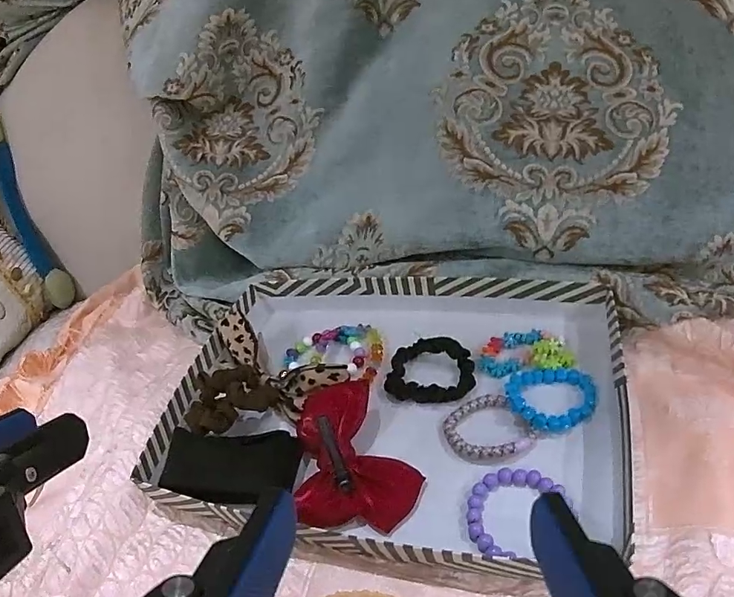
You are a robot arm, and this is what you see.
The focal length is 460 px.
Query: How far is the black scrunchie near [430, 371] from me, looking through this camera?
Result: Maybe 34.2 cm.
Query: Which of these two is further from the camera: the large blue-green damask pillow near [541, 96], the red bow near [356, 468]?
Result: The large blue-green damask pillow is deeper.
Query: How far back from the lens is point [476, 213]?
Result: Roughly 37.8 cm from the viewpoint.
